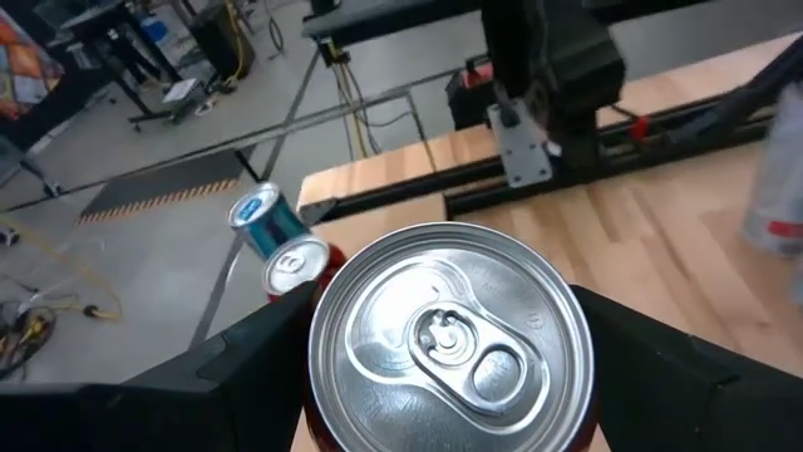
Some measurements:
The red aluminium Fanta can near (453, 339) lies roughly 3.2 centimetres from the fingertips.
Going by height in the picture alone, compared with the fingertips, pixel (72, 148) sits higher.
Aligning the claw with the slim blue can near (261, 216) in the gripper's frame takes 13.0 centimetres left and 4.9 centimetres down.
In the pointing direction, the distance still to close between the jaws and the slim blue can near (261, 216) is 22.3 centimetres.
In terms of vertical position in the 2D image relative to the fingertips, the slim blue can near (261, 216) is further up.
